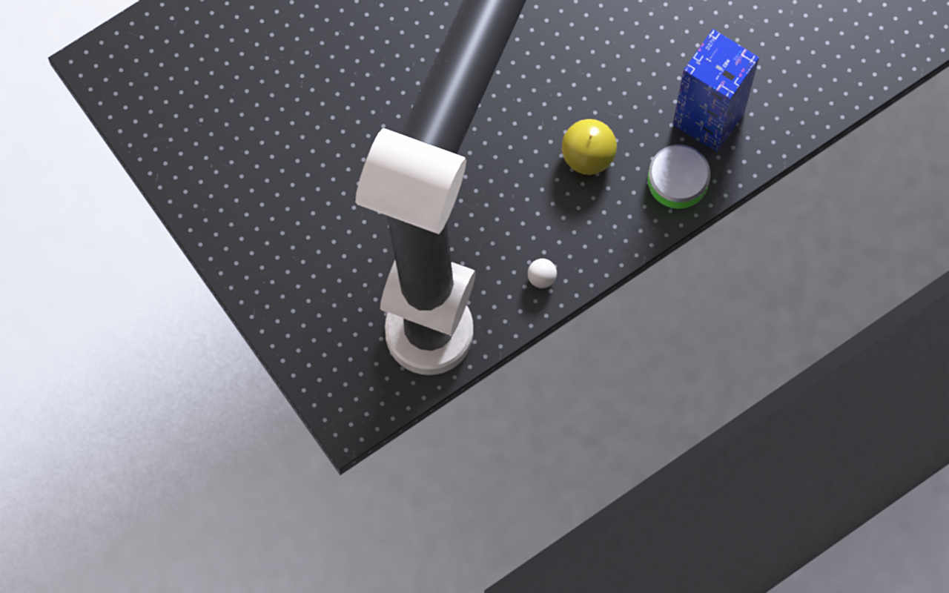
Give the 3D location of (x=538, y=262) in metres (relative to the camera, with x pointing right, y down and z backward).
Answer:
(0.088, -0.046, -3.890)

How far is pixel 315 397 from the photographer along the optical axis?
3867mm

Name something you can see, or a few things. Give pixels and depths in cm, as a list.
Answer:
- ball [542,273]: 388.2 cm
- box [715,90]: 379.4 cm

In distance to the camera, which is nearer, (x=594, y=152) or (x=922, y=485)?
(x=594, y=152)

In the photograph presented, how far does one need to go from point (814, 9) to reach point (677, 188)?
0.353m

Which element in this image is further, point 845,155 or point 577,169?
point 845,155

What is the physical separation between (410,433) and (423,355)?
3.223 feet

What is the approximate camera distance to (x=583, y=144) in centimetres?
390.8

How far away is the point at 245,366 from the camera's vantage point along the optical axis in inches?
191.07

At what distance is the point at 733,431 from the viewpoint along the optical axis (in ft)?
10.659

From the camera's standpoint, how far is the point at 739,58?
12.483 feet

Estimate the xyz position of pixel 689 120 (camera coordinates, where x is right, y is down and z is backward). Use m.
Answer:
(0.298, -0.244, -3.940)

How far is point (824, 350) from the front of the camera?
486.9 cm

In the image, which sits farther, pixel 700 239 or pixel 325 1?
pixel 700 239

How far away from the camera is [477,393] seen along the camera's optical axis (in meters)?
4.841

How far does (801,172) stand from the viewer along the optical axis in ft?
16.300

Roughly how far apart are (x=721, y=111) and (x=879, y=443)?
56.0 centimetres

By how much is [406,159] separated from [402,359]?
2.377 ft
